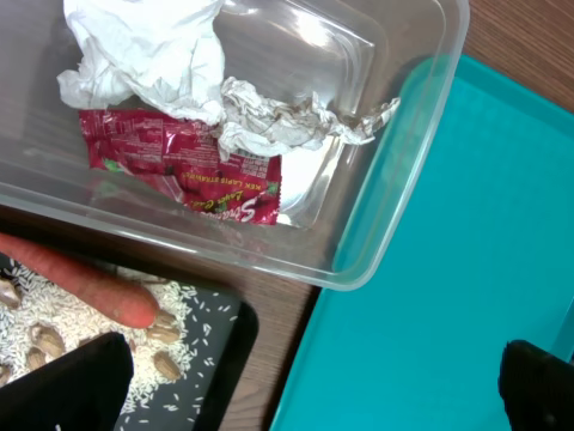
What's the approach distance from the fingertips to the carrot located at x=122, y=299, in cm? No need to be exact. roughly 14 cm
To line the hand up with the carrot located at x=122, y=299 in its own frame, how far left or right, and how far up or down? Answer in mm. left: 135 mm / down: 98 mm
